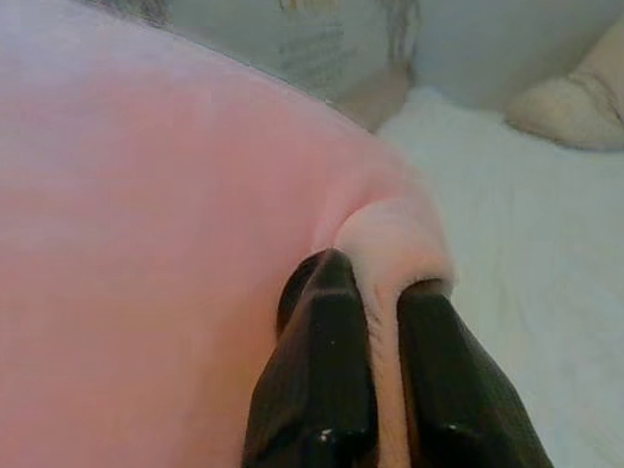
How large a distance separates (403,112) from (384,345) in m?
0.924

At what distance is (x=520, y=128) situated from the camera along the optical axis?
0.953 meters

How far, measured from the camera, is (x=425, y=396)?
59 mm

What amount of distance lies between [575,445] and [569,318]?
14.7 centimetres

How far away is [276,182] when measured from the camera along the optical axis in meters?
0.125

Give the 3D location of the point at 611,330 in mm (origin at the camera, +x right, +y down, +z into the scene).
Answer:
(255, 82, 401)

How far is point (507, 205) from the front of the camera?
600mm

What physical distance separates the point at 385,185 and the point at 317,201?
1.7cm

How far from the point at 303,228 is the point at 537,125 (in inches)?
37.24

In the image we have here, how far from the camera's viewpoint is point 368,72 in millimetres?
872

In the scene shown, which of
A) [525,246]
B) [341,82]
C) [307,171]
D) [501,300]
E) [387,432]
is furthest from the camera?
[341,82]

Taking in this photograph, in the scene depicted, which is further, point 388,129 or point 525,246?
point 388,129

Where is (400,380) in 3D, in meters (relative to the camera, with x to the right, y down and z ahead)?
(0.012, 0.020, 0.065)

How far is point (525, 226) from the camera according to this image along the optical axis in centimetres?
55.6

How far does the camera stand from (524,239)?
0.526 metres

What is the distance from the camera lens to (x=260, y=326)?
0.303 feet

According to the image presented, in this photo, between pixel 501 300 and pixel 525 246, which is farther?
pixel 525 246

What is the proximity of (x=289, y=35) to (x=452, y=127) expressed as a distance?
1.446 feet

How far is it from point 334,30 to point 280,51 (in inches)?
7.37

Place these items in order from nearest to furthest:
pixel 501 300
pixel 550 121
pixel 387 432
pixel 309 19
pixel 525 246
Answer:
pixel 387 432 < pixel 501 300 < pixel 525 246 < pixel 309 19 < pixel 550 121

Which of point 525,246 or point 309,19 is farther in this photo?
point 309,19

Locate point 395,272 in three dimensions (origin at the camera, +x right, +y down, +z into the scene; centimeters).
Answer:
(1.3, 0.6, 7.7)

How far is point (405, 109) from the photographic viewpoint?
0.971m
